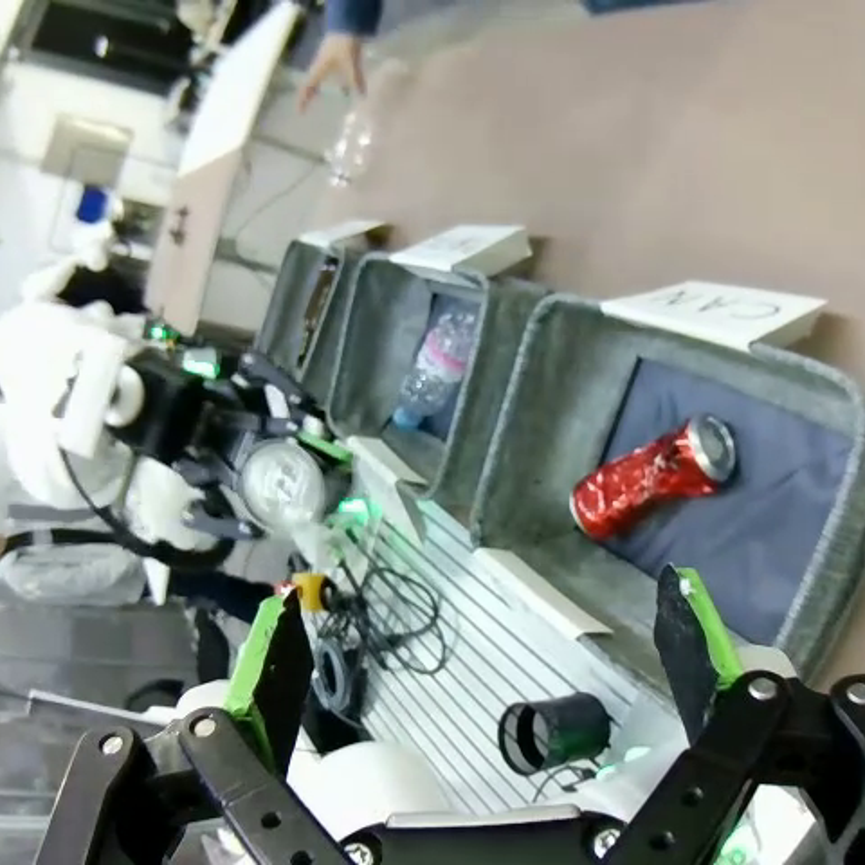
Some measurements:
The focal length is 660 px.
(1) Estimate the real-world distance between the basket located at (824, 561) and the red can located at (653, 476). Use mm. Roughly is fine.
Solution: Approx. 172 mm.
(2) Determine whether the red can is wider than 100 mm. True or false?
Solution: False.
(3) Check which of the red can and the basket is farther from the camera.
Solution: The red can.
